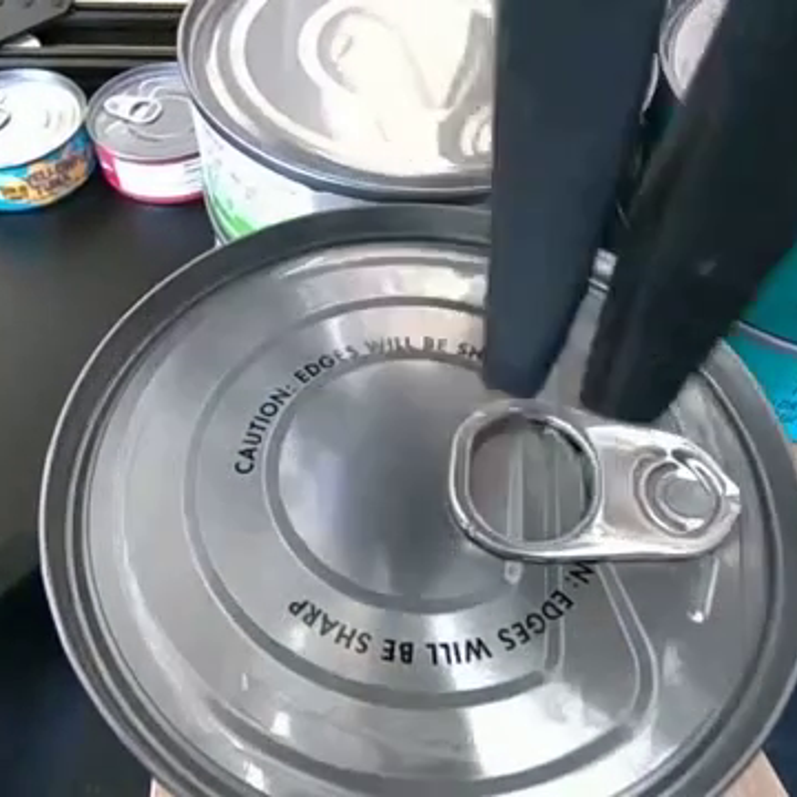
From which side should air be blown at the tin seen at (9, 140) to move it toward the photo's middle, right or left? Answer: Left.
Which side should I shove the silver pull-tab lid seen at (665, 497) from, left or right, so it slides out of the frame across the closer side edge? Answer: Left.
